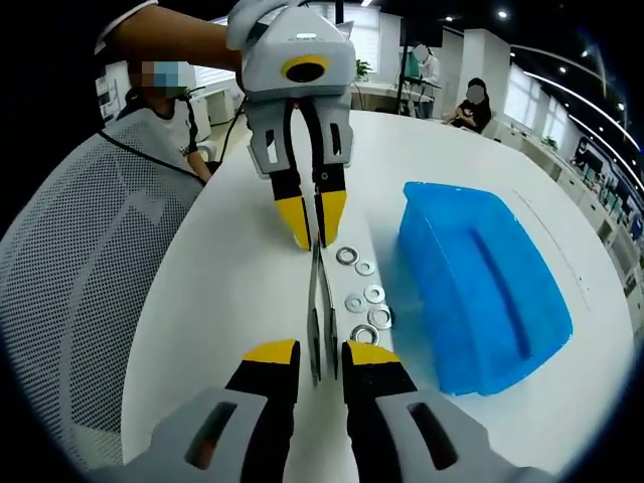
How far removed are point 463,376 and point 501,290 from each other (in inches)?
4.70

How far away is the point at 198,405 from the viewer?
0.04 meters

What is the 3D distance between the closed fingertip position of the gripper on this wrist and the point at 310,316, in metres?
0.03

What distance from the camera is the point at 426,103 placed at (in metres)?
1.76

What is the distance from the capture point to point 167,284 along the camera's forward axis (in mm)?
151

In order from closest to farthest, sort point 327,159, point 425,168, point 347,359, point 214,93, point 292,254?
point 347,359 < point 327,159 < point 292,254 < point 425,168 < point 214,93

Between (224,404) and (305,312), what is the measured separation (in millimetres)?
97

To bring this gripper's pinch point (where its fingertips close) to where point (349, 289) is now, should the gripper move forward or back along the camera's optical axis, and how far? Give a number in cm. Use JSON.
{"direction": "forward", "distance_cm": 3.2}

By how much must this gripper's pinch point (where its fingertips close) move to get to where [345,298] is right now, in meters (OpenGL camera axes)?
(0.011, 0.024, -0.027)

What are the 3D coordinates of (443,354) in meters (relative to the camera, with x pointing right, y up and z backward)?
(0.075, -0.068, -0.106)

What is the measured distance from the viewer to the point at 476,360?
7.2cm

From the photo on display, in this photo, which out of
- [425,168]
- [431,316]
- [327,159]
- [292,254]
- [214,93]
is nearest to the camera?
[431,316]

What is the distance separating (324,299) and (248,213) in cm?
12.7

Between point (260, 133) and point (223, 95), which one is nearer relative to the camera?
point (260, 133)

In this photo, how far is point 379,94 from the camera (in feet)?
5.49

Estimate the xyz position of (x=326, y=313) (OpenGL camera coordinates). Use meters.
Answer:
(0.001, -0.047, -0.143)

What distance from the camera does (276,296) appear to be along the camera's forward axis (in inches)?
5.96

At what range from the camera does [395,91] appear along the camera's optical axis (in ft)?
5.29

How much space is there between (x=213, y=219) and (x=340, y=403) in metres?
0.21

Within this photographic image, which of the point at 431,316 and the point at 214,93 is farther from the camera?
the point at 214,93

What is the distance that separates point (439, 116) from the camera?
124.76 inches

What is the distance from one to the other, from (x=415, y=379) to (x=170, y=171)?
0.33 m

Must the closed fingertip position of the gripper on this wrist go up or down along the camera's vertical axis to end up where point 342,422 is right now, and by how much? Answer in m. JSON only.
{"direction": "down", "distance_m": 0.041}

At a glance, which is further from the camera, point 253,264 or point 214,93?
point 214,93

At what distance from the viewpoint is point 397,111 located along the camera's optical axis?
1.78 m

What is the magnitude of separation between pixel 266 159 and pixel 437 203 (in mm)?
155

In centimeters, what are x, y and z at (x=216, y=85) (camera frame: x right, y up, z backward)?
(-222.2, 332.8, -302.5)
